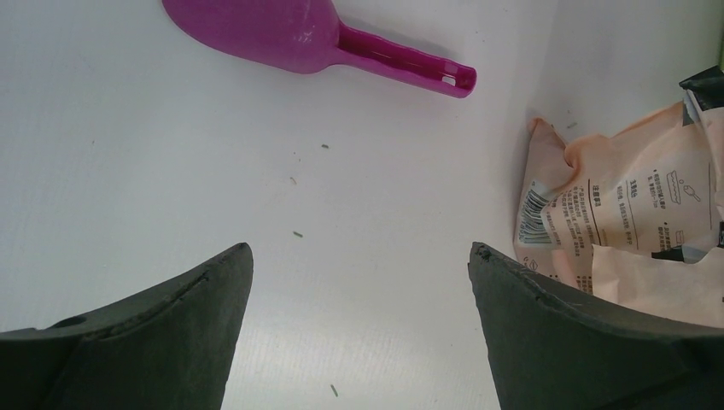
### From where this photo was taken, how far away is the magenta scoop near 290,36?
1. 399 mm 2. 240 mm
2

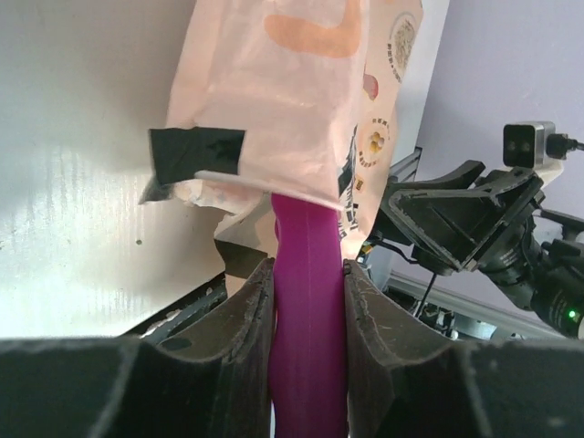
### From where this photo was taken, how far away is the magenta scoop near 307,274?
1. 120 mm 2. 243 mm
1

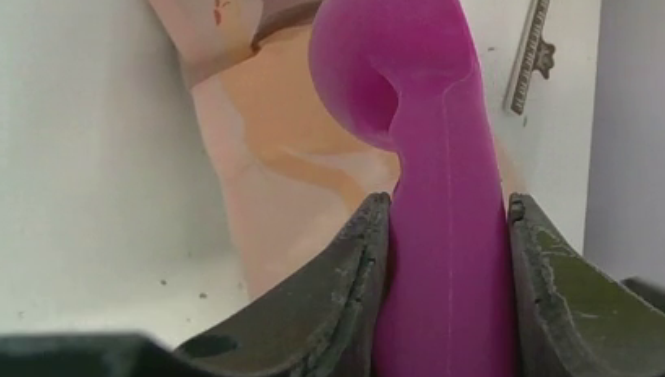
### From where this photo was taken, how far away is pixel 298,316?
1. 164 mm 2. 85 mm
2

